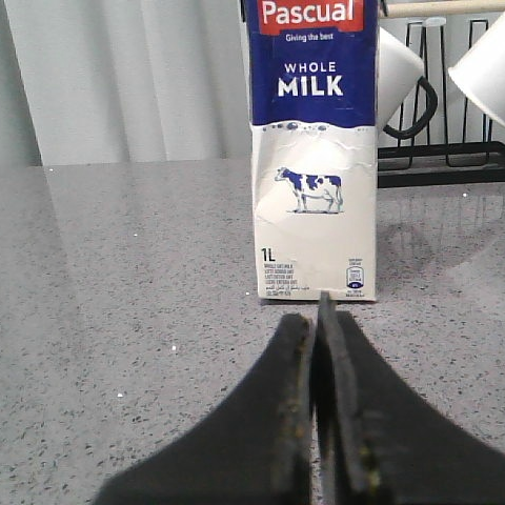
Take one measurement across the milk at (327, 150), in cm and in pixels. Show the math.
Physical span: about 6.9 cm
Opposite edges: (253, 150), (376, 150)
Apparent span = 376 - 253 = 123 px
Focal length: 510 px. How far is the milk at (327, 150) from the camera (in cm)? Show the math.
Distance from the camera = focal length * physical span / apparent span = 510 * 6.9 / 123 = 28.6 cm
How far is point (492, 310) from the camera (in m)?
0.31
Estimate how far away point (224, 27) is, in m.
0.67
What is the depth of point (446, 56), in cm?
60.1
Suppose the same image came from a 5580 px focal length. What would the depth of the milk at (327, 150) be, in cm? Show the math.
Distance from the camera = focal length * physical span / apparent span = 5580 * 6.9 / 123 = 313.0 cm
